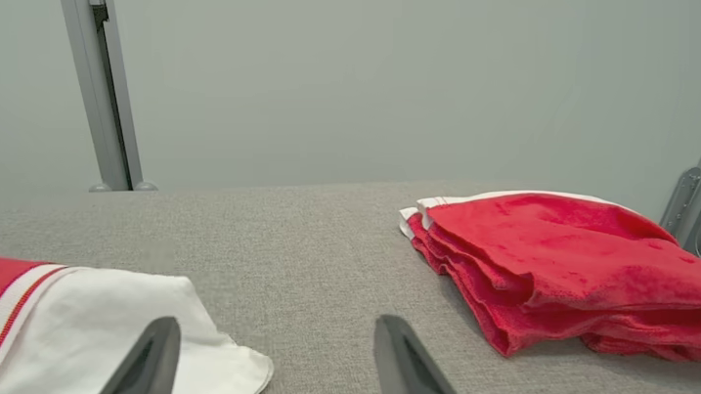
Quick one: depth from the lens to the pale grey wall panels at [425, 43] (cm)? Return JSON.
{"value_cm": 77.3}
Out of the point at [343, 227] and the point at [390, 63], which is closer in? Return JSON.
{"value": "point at [343, 227]"}
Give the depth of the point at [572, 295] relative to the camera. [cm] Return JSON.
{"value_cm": 23.3}
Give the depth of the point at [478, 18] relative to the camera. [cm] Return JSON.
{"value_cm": 77.7}
